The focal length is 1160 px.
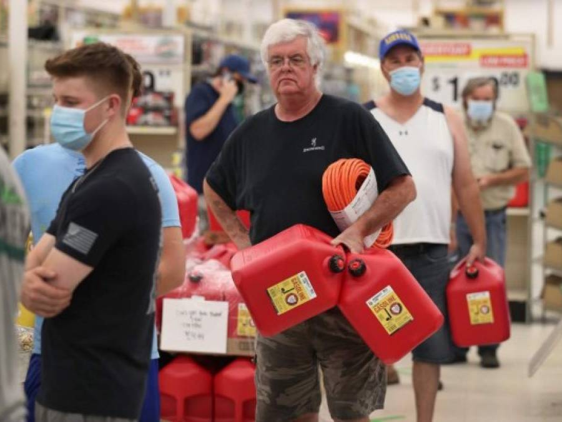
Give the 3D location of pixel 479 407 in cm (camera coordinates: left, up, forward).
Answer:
(-99, -99, 579)

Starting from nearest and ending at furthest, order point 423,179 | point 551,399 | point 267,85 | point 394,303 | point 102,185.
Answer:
point 102,185 < point 394,303 < point 423,179 < point 551,399 < point 267,85

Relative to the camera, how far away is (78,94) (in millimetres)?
2515

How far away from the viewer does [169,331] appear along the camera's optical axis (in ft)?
16.6

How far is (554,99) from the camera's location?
73.9 ft

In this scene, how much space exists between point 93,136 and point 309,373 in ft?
4.47

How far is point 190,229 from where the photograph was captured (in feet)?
16.5

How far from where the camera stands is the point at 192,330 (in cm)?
503

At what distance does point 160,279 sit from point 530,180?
18.8 ft

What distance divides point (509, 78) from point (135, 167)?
6.32m

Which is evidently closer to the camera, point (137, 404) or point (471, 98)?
point (137, 404)

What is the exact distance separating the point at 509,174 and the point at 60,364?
4.88 metres

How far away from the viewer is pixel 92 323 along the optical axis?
7.85 feet

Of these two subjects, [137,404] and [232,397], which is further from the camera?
[232,397]

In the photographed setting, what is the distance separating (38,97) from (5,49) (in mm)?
651

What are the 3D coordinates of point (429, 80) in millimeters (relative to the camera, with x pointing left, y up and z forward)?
(-1067, 939, 8310)

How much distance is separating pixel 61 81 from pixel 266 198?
113 centimetres

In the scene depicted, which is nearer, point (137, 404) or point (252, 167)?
point (137, 404)

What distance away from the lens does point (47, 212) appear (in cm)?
322

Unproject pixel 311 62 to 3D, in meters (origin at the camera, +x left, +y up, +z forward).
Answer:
(-0.09, 0.46, 3.59)

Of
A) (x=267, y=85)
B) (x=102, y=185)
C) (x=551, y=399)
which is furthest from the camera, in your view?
(x=267, y=85)

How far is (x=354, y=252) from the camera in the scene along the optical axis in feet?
11.0

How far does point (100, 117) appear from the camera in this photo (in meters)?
2.52
